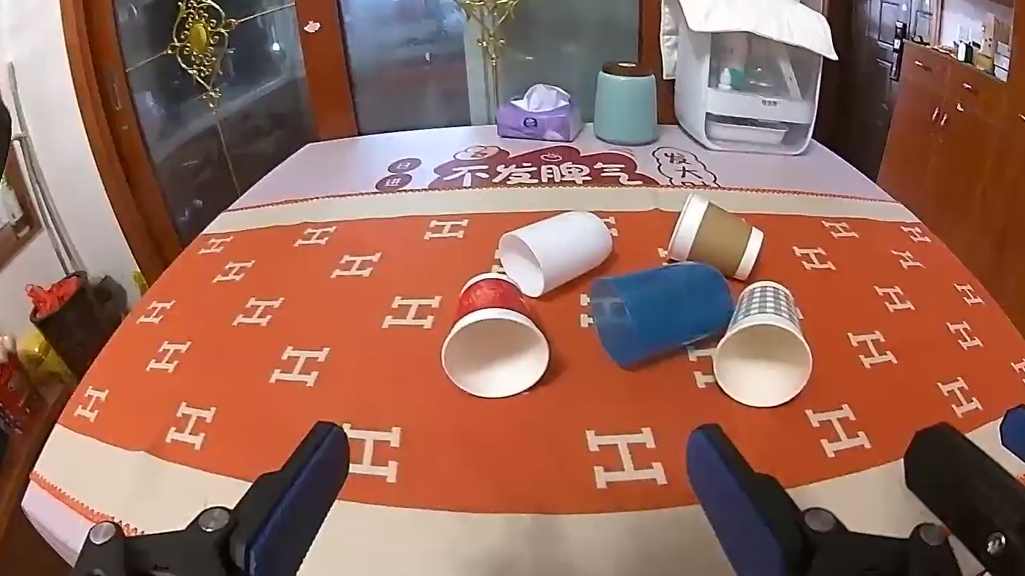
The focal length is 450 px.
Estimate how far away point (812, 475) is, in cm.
24.8
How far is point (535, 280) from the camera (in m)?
0.406
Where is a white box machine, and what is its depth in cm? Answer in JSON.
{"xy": [747, 86], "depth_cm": 64.9}
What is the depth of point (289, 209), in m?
0.607
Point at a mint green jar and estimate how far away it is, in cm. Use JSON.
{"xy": [627, 104], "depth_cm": 69.7}
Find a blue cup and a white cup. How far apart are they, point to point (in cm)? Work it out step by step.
Blue cup: pixel (660, 312), depth ≈ 31.6 cm
White cup: pixel (555, 261), depth ≈ 39.1 cm
Offset in the image plane ≈ 8.2 cm
Depth offset = 39.1 - 31.6 = 7.5 cm
Total distance = sqrt(offset in the image plane^2 + depth offset^2) = sqrt(8.2^2 + 7.5^2) = 11.1 cm
